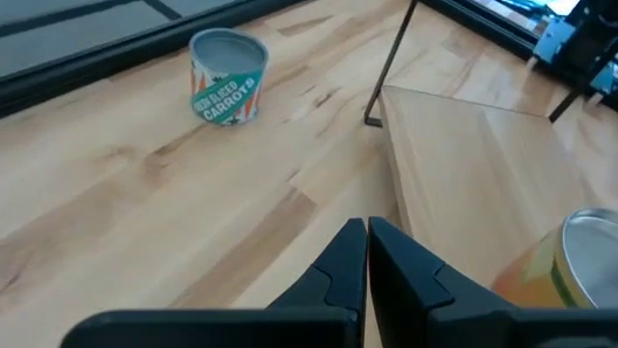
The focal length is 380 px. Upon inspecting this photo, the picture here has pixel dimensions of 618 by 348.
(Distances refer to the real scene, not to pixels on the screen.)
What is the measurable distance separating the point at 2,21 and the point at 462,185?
2071 mm

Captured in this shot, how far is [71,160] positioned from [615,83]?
0.711 meters

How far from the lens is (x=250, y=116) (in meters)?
0.348

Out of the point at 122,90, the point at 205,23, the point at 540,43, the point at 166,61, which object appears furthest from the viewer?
the point at 540,43

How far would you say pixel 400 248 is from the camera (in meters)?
0.083

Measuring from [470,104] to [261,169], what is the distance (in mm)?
223

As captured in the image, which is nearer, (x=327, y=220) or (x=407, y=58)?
(x=327, y=220)

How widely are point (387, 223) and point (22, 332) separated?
0.220 m

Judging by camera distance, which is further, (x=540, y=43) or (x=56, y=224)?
(x=540, y=43)

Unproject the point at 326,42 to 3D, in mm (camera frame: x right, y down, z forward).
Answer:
(23, -165, 472)

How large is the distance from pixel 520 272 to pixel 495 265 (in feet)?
0.324

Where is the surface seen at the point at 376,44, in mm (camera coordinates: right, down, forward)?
(91, -173, 500)

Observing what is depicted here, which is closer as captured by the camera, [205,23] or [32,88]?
[32,88]

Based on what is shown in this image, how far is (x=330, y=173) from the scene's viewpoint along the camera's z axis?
33.4 cm

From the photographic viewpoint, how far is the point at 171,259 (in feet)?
0.836

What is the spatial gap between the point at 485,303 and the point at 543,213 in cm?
29.1

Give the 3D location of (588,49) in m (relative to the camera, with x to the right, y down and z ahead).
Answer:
(0.415, -0.185, 0.531)

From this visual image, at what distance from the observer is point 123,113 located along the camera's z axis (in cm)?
32.6

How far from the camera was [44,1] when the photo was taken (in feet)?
5.927

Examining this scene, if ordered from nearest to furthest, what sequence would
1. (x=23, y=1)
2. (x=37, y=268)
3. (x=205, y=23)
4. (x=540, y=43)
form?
1. (x=37, y=268)
2. (x=205, y=23)
3. (x=540, y=43)
4. (x=23, y=1)

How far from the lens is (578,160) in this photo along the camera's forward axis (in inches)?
17.17

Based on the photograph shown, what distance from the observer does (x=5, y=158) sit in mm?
276

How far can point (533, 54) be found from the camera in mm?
560
